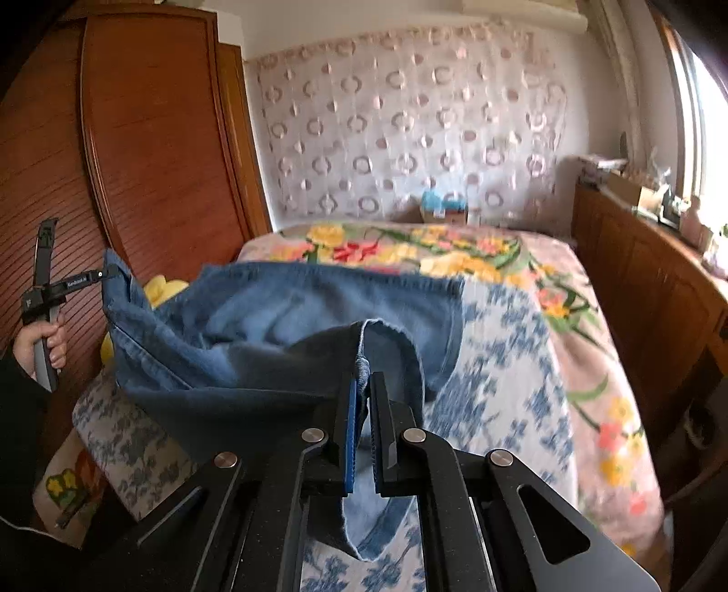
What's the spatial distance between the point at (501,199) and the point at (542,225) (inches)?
~14.1 inches

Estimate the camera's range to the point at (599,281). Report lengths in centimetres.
~124.8 centimetres

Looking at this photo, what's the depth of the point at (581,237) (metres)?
~1.455 metres

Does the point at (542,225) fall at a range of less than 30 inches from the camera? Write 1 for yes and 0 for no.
0

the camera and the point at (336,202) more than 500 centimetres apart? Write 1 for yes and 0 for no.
0

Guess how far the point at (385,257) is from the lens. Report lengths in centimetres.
~107.0 centimetres

